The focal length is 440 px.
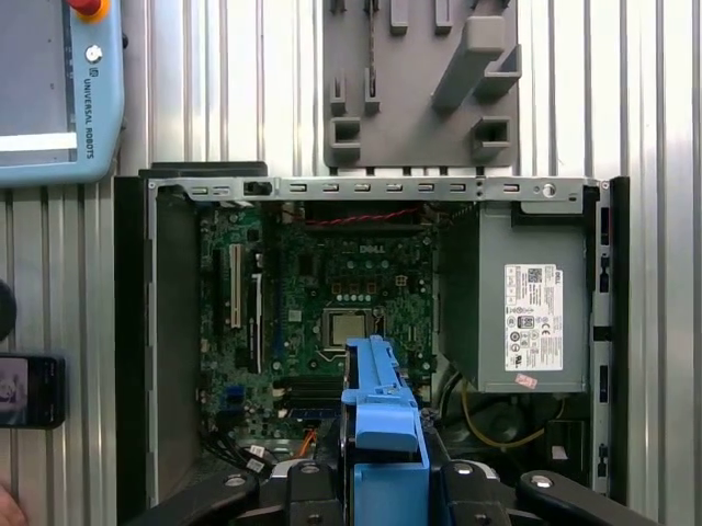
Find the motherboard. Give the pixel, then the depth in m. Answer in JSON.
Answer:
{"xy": [330, 285], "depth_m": 0.453}

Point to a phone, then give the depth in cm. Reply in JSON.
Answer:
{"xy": [27, 388], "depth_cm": 45.9}

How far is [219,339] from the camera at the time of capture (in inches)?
17.87

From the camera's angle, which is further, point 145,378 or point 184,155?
point 184,155

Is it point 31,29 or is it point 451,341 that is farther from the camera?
point 31,29

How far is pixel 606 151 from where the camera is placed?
46.9 centimetres

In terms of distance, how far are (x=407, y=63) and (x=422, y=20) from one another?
48 mm

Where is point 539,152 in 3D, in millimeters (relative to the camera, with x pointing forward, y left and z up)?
(469, -204, 125)

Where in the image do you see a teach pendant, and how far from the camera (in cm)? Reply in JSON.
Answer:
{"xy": [55, 99], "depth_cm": 44.0}

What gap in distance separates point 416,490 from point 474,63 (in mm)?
333

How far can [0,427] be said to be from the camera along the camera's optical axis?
0.463 meters

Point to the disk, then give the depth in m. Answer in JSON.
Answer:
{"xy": [381, 416], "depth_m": 0.125}

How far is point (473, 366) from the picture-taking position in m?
0.328

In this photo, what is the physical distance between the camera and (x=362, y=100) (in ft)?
1.515

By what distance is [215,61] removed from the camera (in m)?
0.468

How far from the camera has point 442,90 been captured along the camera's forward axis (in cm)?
42.4

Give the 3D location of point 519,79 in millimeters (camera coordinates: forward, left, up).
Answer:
(430, -168, 189)

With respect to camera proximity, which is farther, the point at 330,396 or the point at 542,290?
the point at 330,396

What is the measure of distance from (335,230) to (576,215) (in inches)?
6.70

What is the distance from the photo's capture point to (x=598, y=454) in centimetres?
30.4

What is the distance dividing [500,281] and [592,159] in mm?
254

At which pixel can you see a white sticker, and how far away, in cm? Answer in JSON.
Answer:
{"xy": [516, 312], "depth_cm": 31.3}
